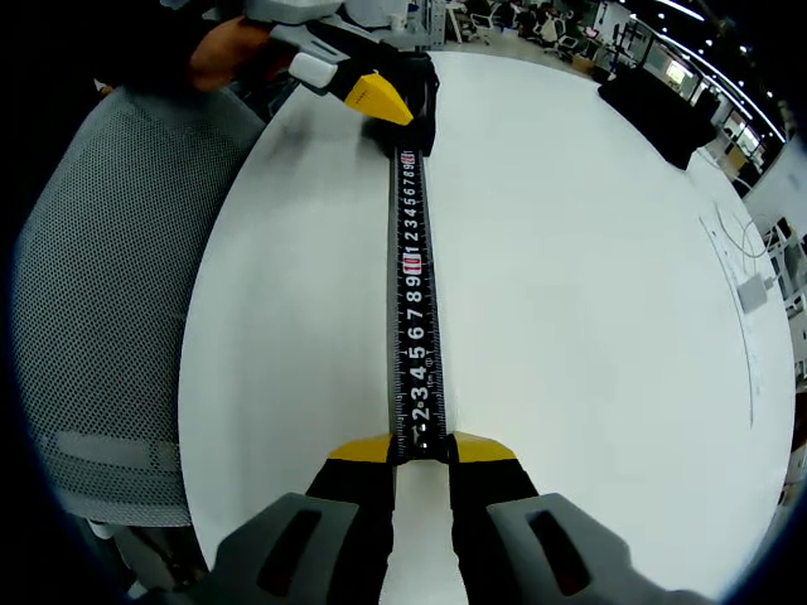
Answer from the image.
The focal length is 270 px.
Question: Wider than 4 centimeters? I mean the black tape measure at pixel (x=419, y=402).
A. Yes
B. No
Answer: B

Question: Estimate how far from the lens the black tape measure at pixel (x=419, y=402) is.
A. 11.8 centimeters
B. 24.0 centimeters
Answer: A

